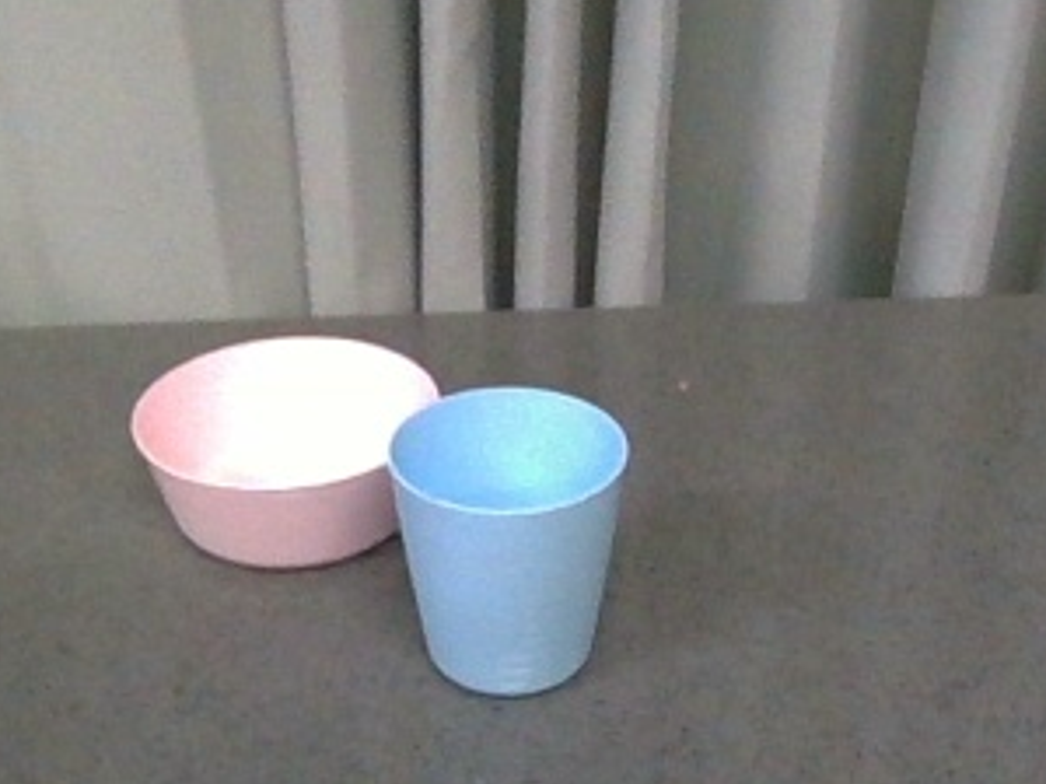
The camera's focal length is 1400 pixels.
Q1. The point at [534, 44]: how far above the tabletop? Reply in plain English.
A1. It's 5.4 inches up.

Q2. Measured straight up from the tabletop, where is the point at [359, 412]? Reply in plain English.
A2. It's 0.9 inches up.

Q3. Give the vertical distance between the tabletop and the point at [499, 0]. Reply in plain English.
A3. Its height is 6.1 inches.

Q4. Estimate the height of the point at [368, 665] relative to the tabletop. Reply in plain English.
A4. It's 0.0 inches up.

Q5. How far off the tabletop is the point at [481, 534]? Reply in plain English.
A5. It's 2.8 inches up.

